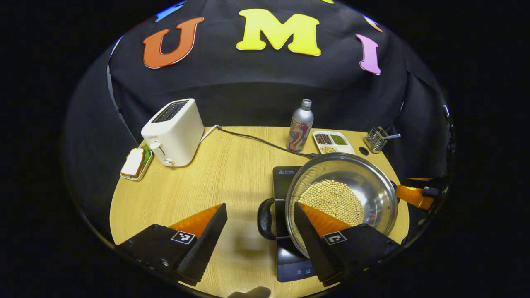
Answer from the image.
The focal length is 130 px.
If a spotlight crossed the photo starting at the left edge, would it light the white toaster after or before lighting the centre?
Before
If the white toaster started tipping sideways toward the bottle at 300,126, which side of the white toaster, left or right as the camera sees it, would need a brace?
Right
